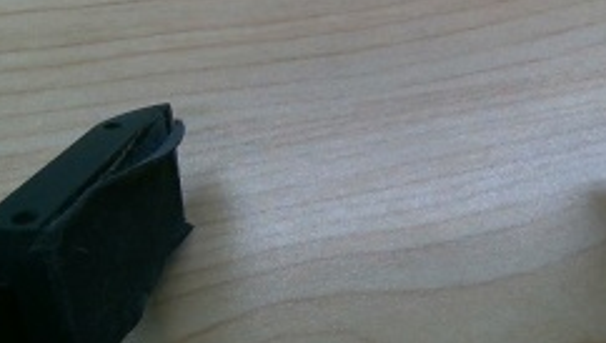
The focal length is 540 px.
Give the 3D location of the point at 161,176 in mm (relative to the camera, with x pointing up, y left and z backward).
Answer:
(-1, 20, -82)

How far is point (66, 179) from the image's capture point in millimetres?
69

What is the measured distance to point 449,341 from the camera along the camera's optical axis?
0.300 feet

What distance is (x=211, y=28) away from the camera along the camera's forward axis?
0.119 meters

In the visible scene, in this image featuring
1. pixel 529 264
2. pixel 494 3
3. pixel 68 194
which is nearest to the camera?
pixel 68 194

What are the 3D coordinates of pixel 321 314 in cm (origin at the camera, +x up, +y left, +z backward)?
(-2.4, -0.3, -9.5)

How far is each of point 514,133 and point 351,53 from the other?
3.7 centimetres

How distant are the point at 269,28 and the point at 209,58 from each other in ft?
0.048

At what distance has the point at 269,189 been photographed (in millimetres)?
104

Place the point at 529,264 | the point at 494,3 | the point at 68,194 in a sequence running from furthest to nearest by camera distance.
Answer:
the point at 494,3
the point at 529,264
the point at 68,194

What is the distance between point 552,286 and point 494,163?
0.024m

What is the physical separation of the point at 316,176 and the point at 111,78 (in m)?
0.049

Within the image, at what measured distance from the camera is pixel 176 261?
10.2 centimetres

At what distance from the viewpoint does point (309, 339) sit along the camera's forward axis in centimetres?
9.4

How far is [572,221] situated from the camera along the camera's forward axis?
0.096m

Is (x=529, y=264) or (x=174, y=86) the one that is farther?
(x=174, y=86)

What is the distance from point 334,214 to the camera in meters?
0.101

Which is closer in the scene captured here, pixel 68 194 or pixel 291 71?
pixel 68 194

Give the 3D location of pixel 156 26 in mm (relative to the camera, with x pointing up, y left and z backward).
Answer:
(32, 32, -121)

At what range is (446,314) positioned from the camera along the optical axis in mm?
93

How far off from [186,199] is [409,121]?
46 millimetres

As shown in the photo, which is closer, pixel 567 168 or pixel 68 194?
pixel 68 194

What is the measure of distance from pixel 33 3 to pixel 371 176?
8.7 centimetres
